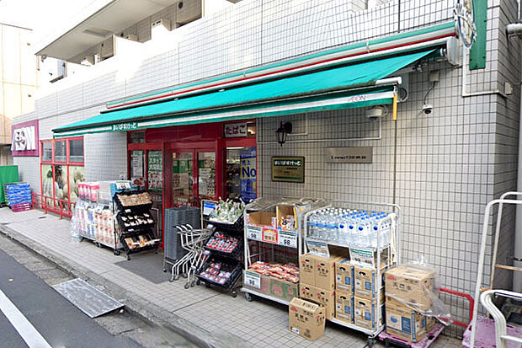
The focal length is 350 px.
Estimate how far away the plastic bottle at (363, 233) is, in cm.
443.4
